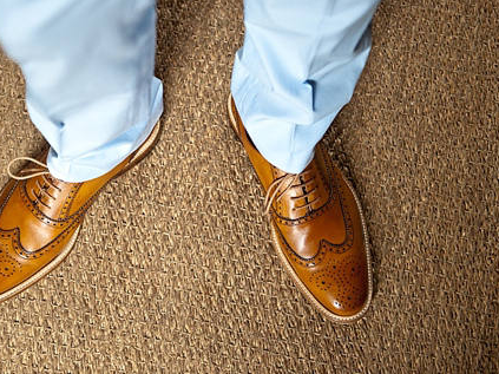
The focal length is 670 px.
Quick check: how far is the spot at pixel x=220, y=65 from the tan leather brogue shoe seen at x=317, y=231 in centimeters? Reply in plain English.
The Euclidean distance from the spot at pixel x=220, y=65 to the tan leather brogue shoe seen at x=317, y=231 measures 24.4 cm.

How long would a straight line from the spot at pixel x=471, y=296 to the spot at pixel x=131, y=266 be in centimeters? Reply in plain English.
The actual distance between the spot at pixel x=471, y=296 and the spot at pixel x=131, y=266 is close to 40.3 cm.

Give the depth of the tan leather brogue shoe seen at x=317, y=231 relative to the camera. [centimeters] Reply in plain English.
The depth of the tan leather brogue shoe seen at x=317, y=231 is 76.3 cm.

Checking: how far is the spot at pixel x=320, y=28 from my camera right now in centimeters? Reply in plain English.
The spot at pixel x=320, y=28 sits 56.2 cm from the camera.

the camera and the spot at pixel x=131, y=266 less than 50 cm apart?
no

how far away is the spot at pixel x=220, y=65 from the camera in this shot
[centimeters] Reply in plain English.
The spot at pixel x=220, y=65 lies at roughly 86.0 cm from the camera.

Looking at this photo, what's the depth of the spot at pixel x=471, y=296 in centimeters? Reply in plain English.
Measured from the camera, the spot at pixel x=471, y=296 is 79.5 cm away.

